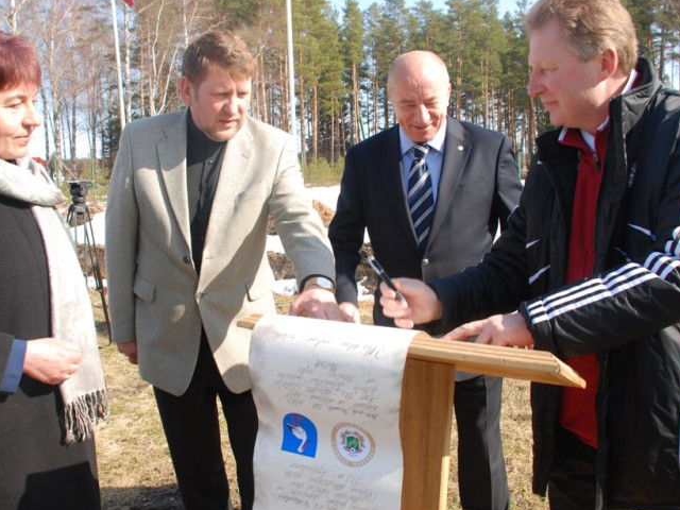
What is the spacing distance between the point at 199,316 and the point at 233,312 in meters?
0.14

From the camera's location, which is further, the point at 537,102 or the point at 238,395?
the point at 537,102

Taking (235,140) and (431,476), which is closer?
(431,476)

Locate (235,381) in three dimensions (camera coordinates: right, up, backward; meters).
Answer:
(-0.42, -0.51, -2.42)

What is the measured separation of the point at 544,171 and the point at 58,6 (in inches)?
1106

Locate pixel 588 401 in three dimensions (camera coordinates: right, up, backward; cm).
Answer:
(70, -41, -171)

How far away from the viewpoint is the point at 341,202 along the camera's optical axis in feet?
9.17

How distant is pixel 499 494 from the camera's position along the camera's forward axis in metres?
2.58

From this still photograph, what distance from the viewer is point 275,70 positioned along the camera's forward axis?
36449mm

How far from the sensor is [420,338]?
1232 mm

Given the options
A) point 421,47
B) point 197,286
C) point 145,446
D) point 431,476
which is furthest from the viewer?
point 421,47

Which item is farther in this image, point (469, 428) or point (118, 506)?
point (118, 506)

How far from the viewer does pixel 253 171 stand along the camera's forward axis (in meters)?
2.50

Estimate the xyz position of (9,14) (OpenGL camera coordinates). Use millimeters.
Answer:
(-10591, 7697, -19425)

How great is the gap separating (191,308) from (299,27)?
102 ft

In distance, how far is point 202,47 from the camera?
235 centimetres

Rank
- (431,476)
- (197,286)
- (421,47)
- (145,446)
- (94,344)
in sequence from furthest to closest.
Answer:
(421,47), (145,446), (197,286), (94,344), (431,476)

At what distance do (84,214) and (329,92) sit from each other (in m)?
32.3

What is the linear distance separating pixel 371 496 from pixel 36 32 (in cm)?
2851

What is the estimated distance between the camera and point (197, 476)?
260 centimetres

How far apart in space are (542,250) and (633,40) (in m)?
0.60

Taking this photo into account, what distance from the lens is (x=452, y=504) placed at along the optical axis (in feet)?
10.2

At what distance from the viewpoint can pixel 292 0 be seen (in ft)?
99.9
